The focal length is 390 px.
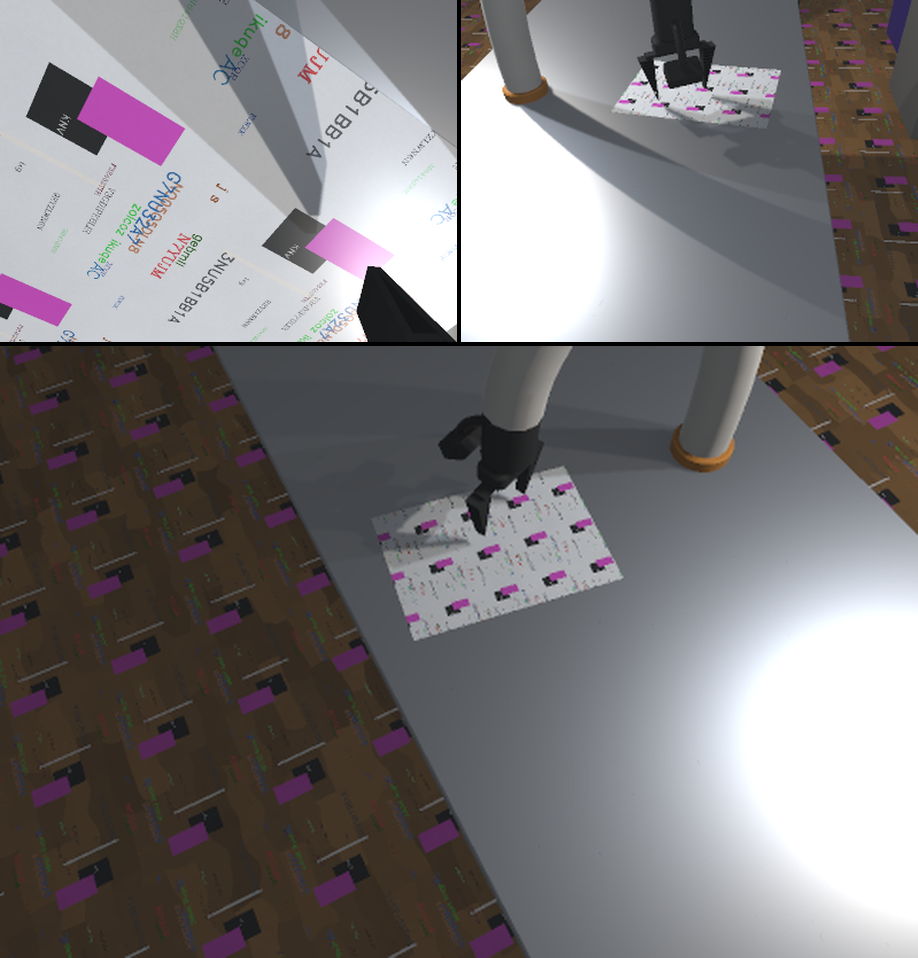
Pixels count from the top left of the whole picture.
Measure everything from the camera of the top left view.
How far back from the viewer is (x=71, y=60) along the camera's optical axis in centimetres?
8.5

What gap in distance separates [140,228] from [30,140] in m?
0.04

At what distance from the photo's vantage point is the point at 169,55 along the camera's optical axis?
8.5 centimetres

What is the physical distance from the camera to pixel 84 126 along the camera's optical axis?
92 millimetres

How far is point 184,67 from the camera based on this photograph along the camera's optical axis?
8.6cm

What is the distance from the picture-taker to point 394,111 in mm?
92

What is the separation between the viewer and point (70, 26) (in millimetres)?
82

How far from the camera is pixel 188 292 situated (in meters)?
0.12

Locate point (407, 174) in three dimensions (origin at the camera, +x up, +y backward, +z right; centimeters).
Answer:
(-0.1, -10.0, 4.5)

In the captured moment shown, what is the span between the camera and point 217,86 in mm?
88

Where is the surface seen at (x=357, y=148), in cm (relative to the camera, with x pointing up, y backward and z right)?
(0.5, -9.6, 3.2)

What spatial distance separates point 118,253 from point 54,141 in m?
0.04

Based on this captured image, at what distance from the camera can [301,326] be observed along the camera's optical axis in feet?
0.41

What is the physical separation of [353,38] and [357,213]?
45 millimetres

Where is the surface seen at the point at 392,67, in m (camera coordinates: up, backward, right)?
(0.023, -0.088, 0.036)

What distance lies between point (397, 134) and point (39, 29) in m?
0.09
